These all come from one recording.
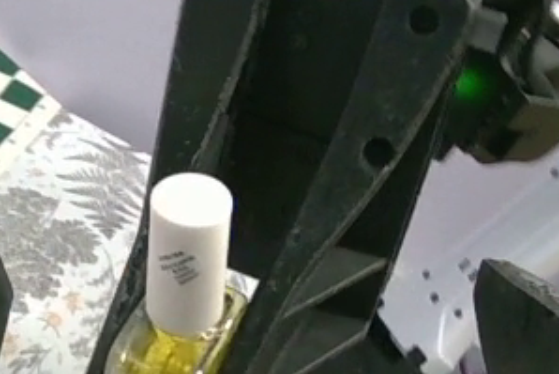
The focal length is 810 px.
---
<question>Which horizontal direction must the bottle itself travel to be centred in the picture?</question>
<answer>right</answer>
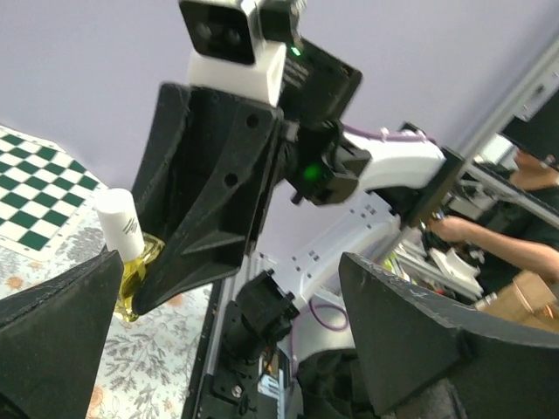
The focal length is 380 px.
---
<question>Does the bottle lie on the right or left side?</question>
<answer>left</answer>
